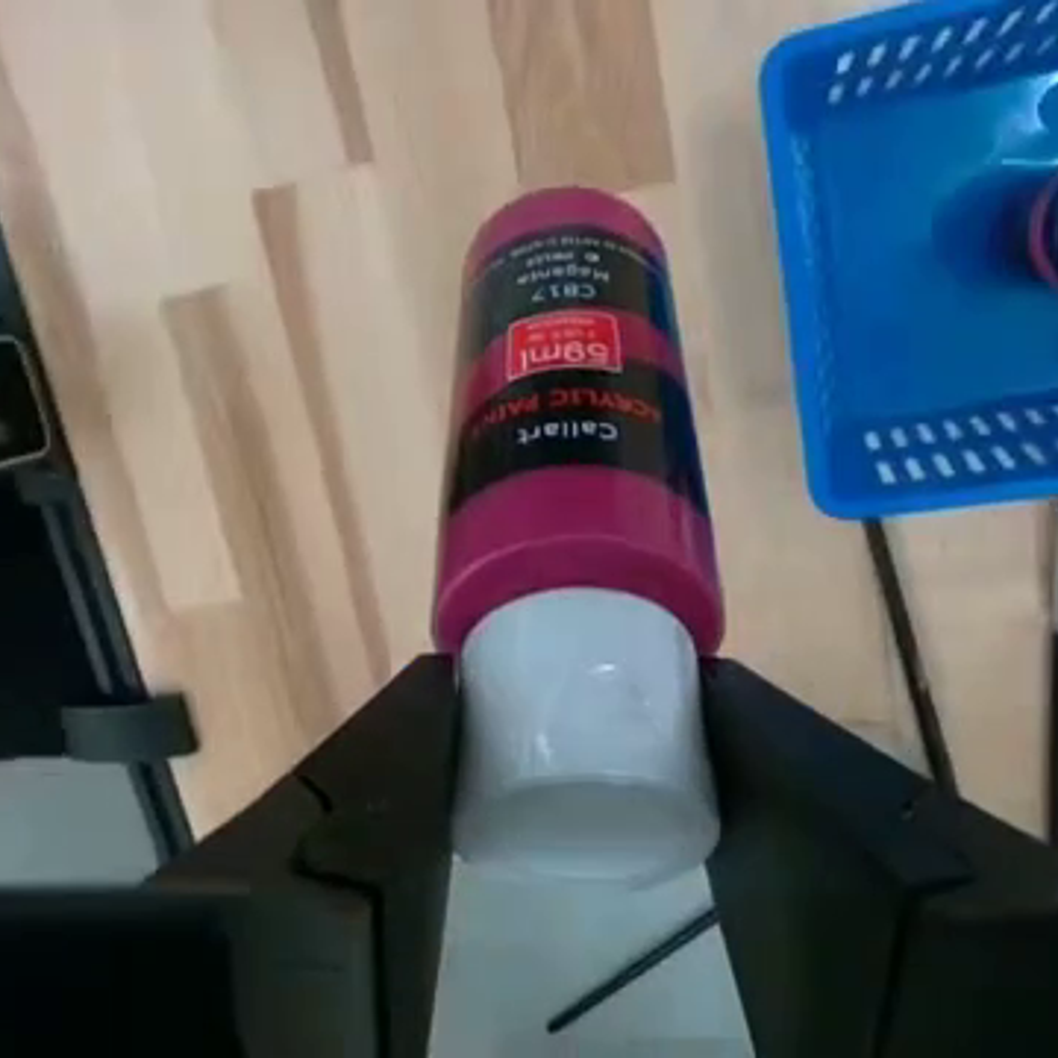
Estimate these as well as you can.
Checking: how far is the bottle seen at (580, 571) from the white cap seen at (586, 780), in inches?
0.9 in.
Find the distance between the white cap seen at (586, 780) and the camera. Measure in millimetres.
88 mm.
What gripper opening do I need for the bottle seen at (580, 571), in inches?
1.2 in.
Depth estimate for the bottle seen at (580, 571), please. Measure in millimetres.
102 mm.
